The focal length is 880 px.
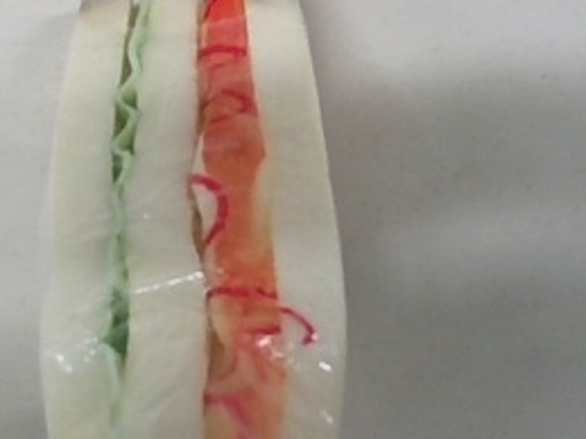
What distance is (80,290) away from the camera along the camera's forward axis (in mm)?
128

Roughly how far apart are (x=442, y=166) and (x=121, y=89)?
0.09m

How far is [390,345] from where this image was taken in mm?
230

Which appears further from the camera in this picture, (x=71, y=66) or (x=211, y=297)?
(x=71, y=66)

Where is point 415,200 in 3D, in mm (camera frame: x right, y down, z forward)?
(30, -4, 220)

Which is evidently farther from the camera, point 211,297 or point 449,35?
point 449,35

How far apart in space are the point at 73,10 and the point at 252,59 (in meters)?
0.06

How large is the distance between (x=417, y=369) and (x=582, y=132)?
0.240ft

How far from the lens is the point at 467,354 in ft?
0.76

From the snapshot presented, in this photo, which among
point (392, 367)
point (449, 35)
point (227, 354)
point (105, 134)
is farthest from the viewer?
point (392, 367)

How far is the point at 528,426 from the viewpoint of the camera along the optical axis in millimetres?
239

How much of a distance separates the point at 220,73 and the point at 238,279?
4.4 cm

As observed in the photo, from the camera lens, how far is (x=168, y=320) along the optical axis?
126 mm

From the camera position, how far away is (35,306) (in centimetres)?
22.4

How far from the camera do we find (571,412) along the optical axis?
0.24 meters

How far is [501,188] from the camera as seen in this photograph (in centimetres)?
22.0

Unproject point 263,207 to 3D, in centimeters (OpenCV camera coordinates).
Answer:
(-0.5, -0.2, 14.0)

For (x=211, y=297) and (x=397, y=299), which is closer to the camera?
(x=211, y=297)

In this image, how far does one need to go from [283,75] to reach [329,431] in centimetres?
6.5

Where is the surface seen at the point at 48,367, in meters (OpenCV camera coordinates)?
(-0.035, 0.021, 0.123)

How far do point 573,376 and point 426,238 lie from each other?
0.188 feet

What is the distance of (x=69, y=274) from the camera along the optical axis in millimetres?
130

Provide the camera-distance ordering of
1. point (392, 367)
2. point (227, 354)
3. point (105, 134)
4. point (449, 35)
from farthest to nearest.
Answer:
point (392, 367) → point (449, 35) → point (105, 134) → point (227, 354)
